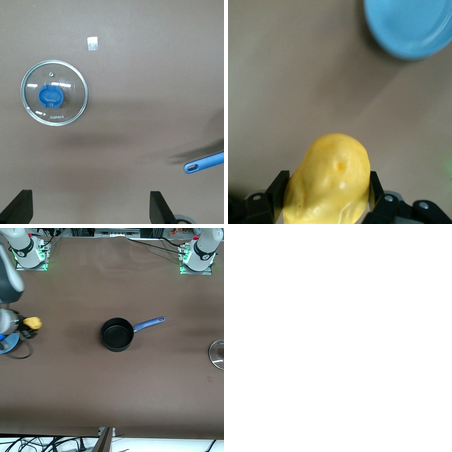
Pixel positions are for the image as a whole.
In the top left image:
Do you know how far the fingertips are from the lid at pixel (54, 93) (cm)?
Around 35.0 cm, I'd say.
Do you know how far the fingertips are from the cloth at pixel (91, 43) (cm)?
Around 41.7 cm, I'd say.
